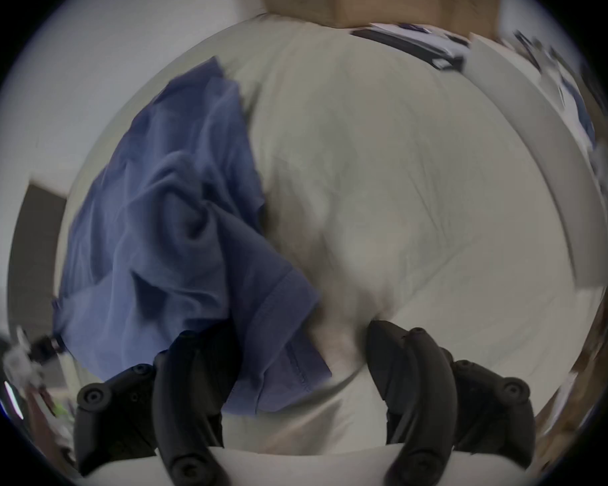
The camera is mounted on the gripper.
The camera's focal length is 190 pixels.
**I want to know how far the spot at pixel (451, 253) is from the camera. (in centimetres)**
8.5 centimetres

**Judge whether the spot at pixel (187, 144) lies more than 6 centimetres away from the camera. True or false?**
True

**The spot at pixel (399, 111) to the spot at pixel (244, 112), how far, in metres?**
0.124 metres

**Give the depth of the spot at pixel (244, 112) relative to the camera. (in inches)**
5.1 inches

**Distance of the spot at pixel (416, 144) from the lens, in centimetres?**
10.1 centimetres

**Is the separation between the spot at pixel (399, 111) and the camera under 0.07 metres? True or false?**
False

